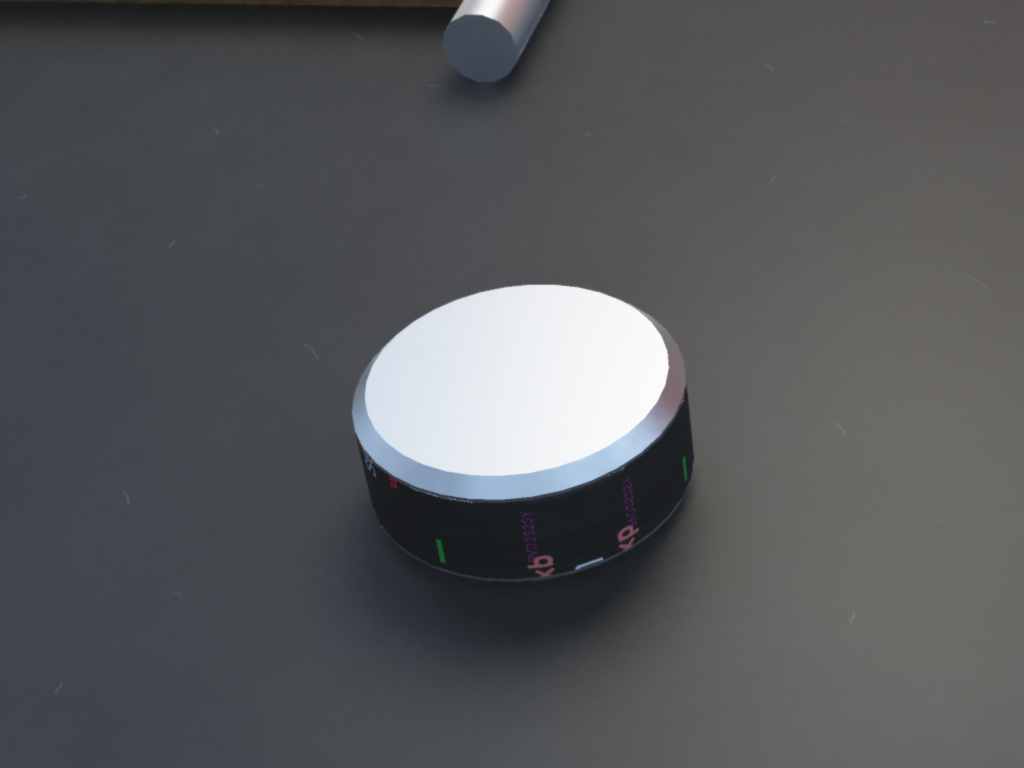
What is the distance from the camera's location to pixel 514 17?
0.68 meters

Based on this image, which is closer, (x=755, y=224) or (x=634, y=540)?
(x=634, y=540)

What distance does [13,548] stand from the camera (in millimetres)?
522

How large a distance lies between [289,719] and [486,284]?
0.17 metres

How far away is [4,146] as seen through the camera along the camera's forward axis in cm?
69.5

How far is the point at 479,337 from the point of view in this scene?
50.9cm

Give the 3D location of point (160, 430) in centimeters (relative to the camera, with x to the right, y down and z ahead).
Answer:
(-9.9, 1.3, 55.4)

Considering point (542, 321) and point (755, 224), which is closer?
point (542, 321)

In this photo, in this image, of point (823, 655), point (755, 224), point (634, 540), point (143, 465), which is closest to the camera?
point (823, 655)

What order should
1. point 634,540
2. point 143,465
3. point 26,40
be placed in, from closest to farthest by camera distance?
point 634,540 → point 143,465 → point 26,40

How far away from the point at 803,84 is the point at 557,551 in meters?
0.24

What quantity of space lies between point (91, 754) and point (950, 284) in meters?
0.27

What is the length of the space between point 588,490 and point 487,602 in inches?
1.59

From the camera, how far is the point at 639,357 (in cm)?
49.3

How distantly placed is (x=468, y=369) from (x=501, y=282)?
94mm

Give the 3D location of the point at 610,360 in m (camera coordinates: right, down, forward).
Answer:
(0.025, -0.006, 0.494)

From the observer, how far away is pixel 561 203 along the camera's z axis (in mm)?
618

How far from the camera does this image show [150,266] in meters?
0.62

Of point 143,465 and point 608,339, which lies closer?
point 608,339

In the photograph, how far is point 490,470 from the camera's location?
0.47m

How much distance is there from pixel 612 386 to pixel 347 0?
298mm

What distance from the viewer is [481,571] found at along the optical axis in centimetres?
48.1

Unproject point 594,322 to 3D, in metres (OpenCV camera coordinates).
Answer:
(0.021, -0.016, 0.507)
